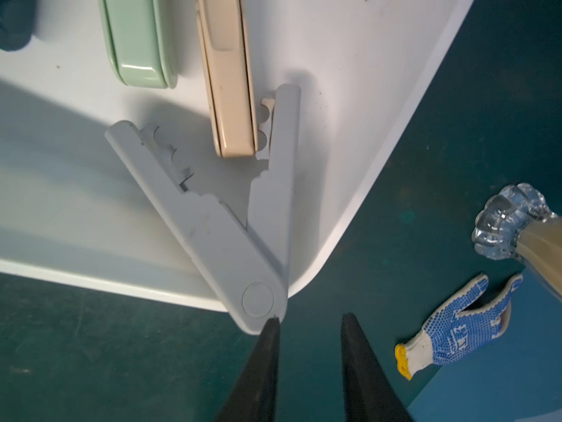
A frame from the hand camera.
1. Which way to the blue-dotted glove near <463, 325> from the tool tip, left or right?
right
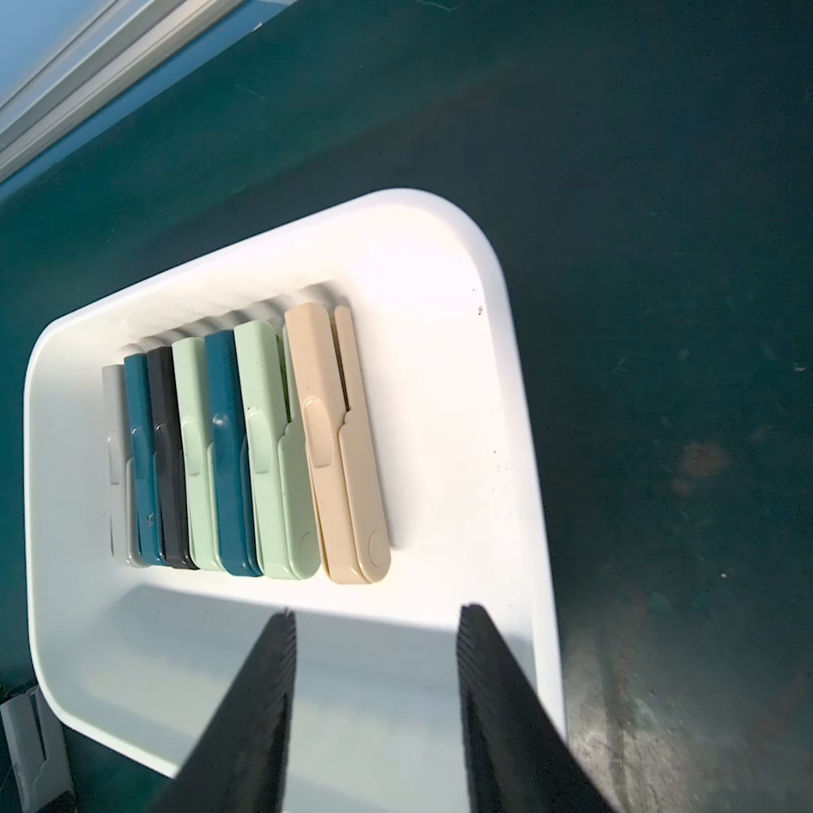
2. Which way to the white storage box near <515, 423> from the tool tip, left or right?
right
